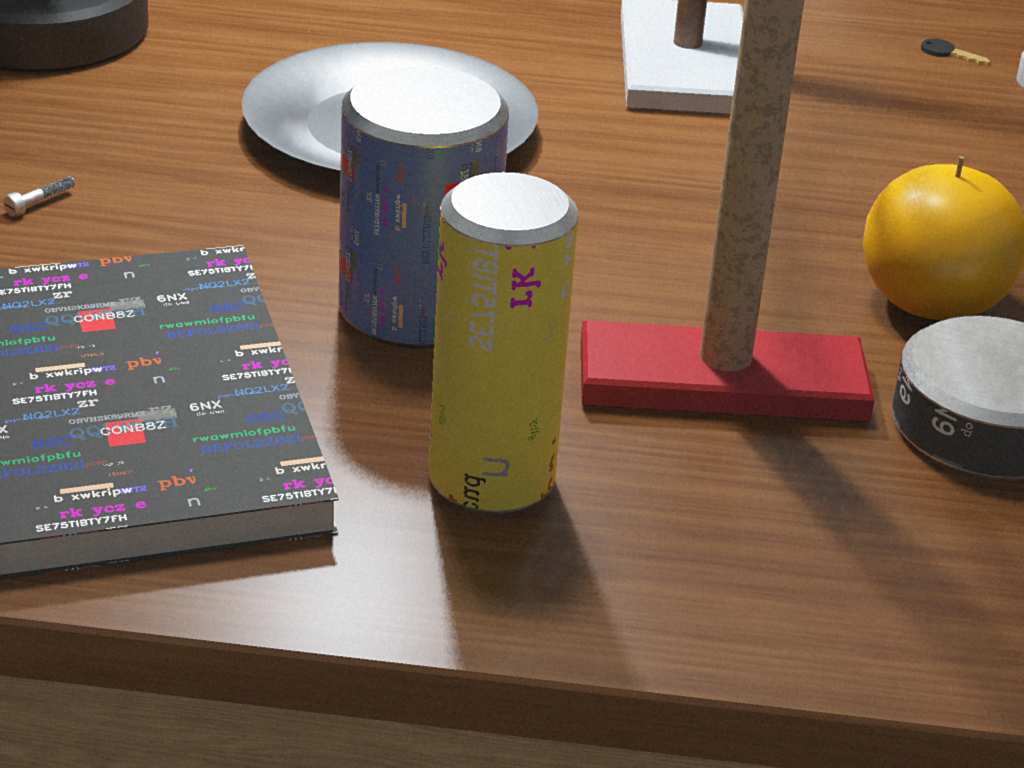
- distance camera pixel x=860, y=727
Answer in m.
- ~0.779 m
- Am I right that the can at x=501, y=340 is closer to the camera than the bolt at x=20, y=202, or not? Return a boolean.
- true
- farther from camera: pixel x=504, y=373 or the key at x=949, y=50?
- the key at x=949, y=50
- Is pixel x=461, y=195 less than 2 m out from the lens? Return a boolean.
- true
